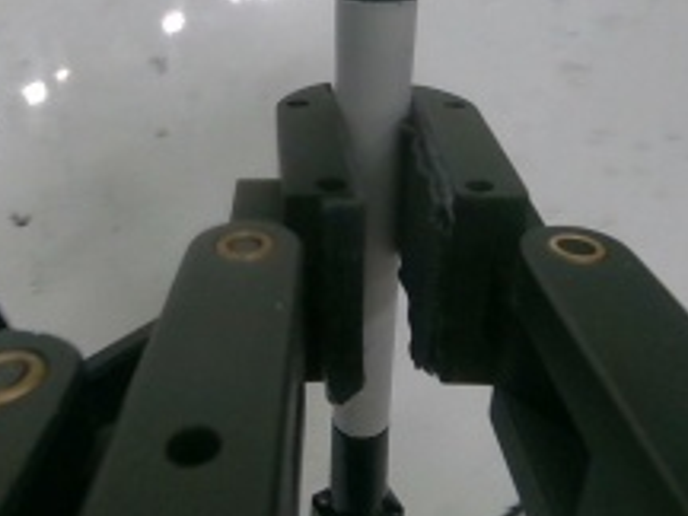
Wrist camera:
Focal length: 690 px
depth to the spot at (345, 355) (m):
0.09
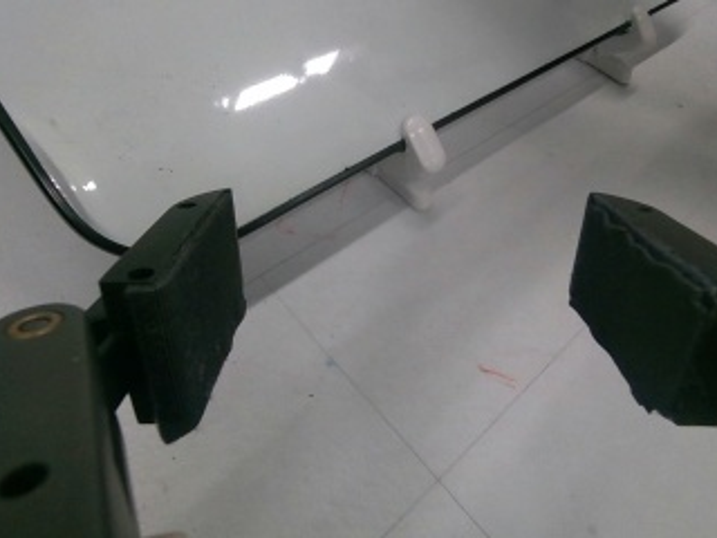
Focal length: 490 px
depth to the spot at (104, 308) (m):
0.08
